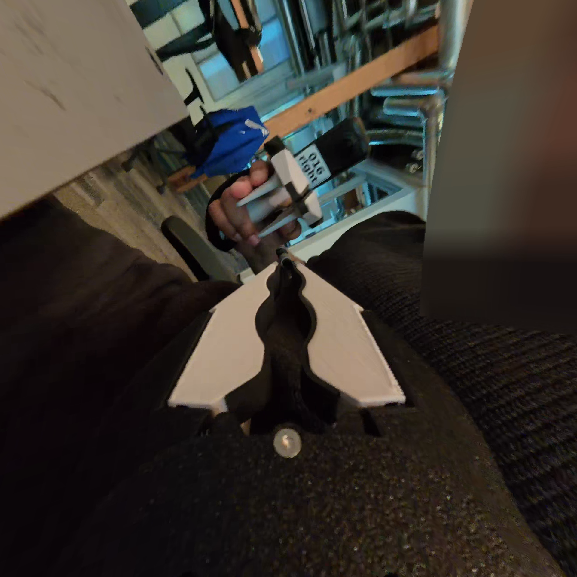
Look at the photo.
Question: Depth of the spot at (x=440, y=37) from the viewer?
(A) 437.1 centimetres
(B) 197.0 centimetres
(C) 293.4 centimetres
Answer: B

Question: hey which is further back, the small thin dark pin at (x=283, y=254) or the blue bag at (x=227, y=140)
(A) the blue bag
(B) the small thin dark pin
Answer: A

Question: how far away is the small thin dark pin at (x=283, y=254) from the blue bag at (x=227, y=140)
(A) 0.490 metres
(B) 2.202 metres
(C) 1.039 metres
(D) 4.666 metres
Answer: B

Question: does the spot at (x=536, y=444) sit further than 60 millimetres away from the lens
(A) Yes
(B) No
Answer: A

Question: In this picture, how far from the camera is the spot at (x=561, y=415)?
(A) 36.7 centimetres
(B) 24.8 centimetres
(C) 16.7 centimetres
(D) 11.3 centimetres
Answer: D

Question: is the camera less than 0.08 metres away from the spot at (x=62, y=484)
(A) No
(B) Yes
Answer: A

